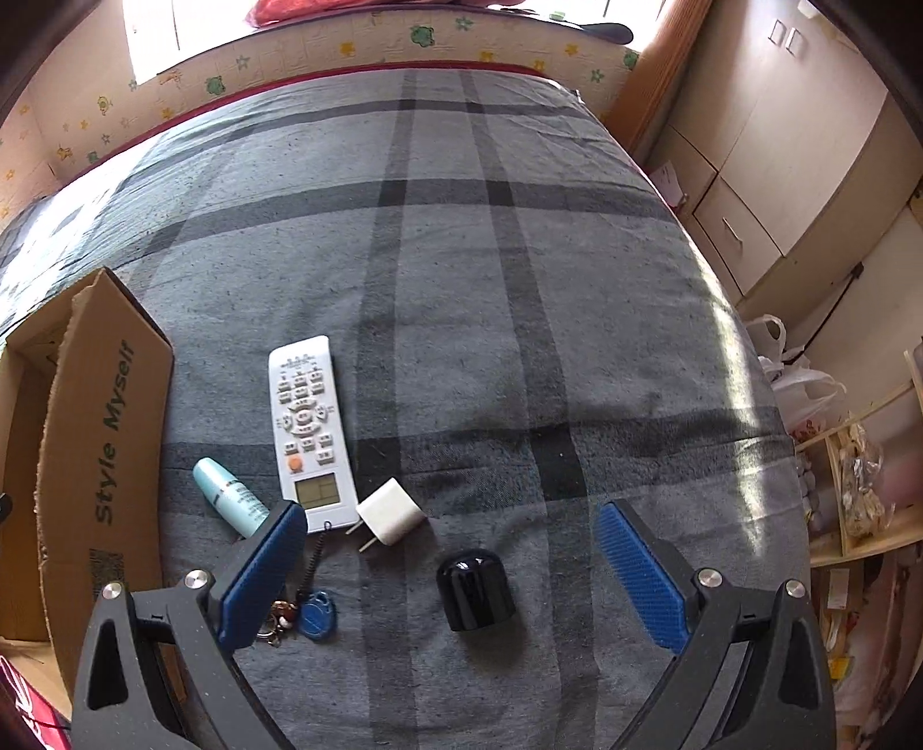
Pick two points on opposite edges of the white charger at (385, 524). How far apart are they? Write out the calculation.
Real size: about 2.9 cm
Endpoints: (365, 499), (398, 540)
Apparent size = sqrt((398 - 365)^2 + (540 - 499)^2) = 53 px
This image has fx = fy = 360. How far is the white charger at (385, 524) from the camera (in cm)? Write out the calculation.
Distance = focal length * real size / apparent size = 360 * 2.9 / 53 = 19.7 cm
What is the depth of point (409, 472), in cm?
21.6
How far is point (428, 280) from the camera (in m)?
0.280
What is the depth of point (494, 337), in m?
0.257
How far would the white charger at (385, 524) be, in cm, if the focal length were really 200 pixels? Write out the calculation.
Distance = focal length * real size / apparent size = 200 * 2.9 / 53 = 10.9 cm
